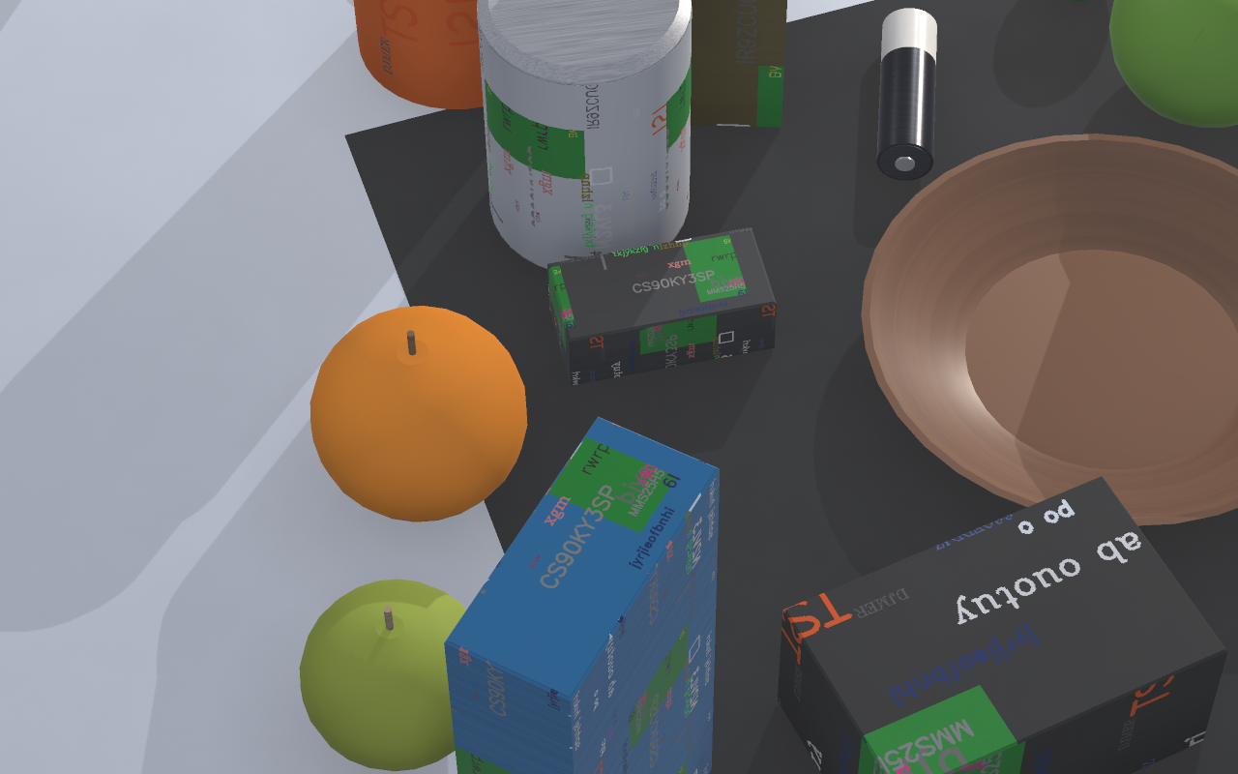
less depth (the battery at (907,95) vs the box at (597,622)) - The box
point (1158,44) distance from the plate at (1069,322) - 4.3 inches
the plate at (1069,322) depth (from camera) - 42.9 inches
